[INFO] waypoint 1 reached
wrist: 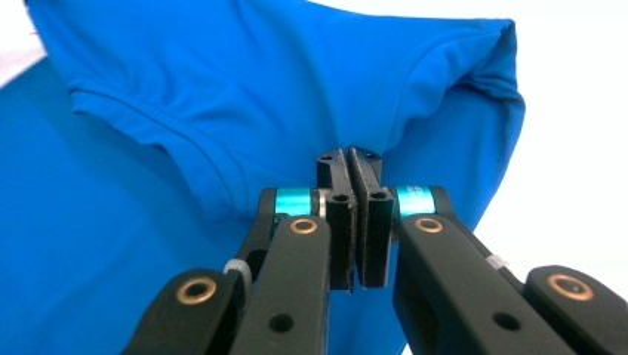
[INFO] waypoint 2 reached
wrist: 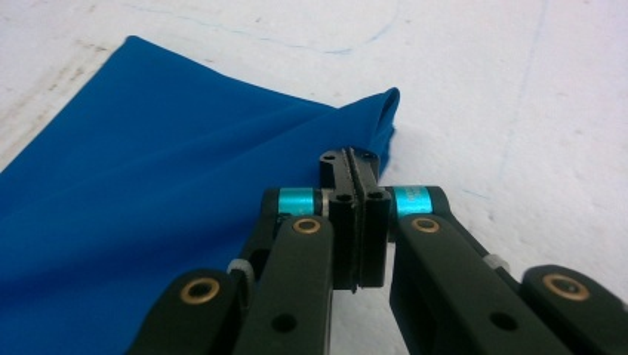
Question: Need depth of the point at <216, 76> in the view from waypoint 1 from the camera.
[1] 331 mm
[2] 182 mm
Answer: 2

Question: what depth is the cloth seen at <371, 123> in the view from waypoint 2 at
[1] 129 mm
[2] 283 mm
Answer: 1

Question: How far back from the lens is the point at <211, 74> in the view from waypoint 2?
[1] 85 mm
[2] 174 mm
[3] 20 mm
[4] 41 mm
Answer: 2

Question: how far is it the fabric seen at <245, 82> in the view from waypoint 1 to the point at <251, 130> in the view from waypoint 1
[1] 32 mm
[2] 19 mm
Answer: 1

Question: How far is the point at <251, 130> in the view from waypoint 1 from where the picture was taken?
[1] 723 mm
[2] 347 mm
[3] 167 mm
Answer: 3

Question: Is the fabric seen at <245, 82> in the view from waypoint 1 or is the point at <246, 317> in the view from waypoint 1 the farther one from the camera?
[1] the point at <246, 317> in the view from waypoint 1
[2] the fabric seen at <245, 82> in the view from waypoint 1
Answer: 2

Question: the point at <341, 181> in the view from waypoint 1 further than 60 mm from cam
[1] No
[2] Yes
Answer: 2

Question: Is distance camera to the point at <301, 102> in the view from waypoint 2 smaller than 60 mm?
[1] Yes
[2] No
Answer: 2

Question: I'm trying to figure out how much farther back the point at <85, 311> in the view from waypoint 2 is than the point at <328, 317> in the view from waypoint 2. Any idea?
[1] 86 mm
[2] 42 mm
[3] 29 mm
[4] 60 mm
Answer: 4

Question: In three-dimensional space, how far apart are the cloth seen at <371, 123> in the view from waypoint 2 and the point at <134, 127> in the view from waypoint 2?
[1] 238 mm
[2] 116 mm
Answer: 2

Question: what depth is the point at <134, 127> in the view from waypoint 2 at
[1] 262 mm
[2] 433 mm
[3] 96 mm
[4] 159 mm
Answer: 4

